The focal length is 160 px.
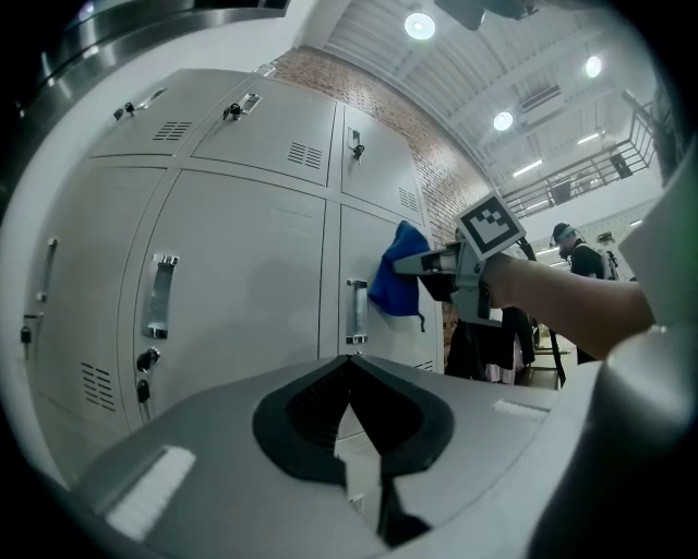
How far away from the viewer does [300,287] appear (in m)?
0.236

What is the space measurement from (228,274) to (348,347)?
0.207 meters

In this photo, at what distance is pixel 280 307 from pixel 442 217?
1.817 metres

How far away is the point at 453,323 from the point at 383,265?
1211 millimetres

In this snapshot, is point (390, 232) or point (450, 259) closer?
point (450, 259)

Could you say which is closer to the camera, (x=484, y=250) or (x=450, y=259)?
(x=484, y=250)

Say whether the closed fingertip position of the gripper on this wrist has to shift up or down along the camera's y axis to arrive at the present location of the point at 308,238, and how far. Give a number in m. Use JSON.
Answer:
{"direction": "up", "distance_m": 0.117}

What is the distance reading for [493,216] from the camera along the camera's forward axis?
144 mm

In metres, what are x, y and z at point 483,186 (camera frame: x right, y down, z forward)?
(3.509, -2.403, 3.272)

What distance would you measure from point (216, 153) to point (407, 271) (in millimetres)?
388

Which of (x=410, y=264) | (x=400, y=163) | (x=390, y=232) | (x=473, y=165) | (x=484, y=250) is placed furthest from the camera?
(x=473, y=165)

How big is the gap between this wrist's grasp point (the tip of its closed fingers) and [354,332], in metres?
0.157

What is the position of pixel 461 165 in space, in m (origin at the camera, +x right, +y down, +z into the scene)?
(2.360, -2.368, 2.667)

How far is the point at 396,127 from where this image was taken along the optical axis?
5.352 feet

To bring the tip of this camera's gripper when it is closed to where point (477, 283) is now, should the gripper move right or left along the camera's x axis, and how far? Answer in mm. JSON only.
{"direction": "right", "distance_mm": 143}

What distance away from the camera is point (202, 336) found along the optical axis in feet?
0.524

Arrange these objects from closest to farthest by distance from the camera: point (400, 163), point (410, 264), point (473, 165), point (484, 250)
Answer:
point (484, 250) < point (410, 264) < point (400, 163) < point (473, 165)

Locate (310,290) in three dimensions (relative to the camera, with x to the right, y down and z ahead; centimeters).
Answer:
(-5.9, 2.0, 24.2)

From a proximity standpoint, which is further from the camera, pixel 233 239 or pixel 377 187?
pixel 377 187

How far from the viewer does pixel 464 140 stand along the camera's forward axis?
2974 mm

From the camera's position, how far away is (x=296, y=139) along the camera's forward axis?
11.29 inches

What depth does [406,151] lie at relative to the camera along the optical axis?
504mm

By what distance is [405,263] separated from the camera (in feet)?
0.795

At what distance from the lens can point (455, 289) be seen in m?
0.219

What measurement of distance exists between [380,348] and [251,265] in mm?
250

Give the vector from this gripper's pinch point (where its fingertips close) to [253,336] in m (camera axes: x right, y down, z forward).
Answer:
(-0.134, 0.024, 0.082)
